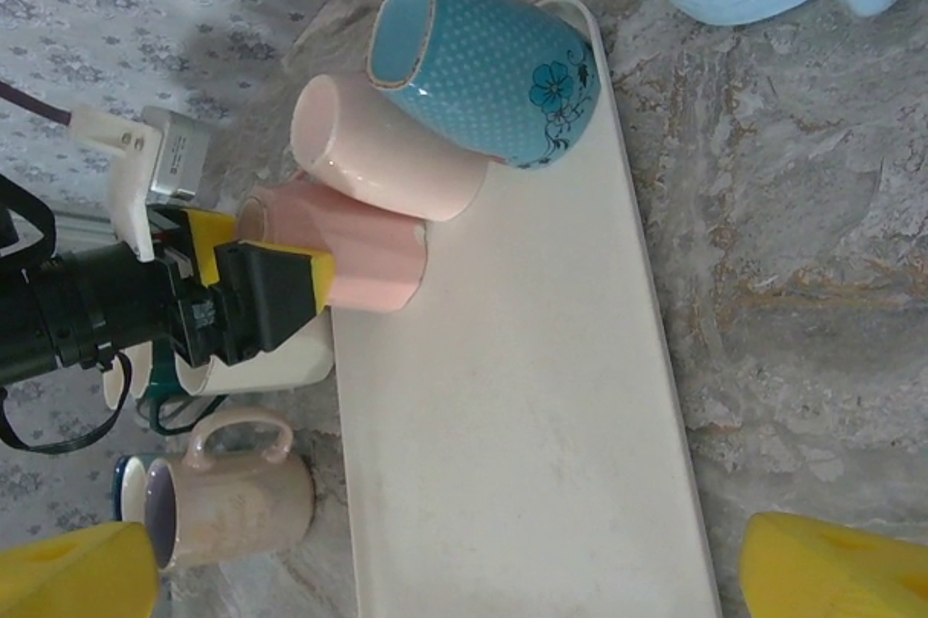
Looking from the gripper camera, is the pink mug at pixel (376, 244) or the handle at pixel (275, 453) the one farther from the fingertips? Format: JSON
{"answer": "handle"}
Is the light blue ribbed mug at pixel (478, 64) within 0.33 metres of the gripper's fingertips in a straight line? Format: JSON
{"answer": true}
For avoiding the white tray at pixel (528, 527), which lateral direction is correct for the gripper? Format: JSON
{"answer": "left"}
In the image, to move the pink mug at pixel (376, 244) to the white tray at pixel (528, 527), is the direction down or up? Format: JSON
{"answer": "down"}
